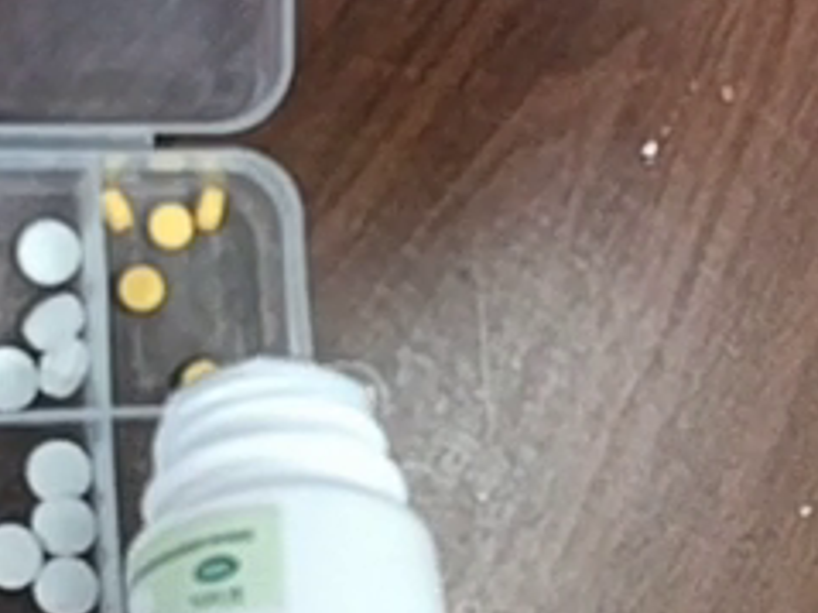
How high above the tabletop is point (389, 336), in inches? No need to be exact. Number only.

0

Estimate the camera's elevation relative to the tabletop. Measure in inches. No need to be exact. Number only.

6

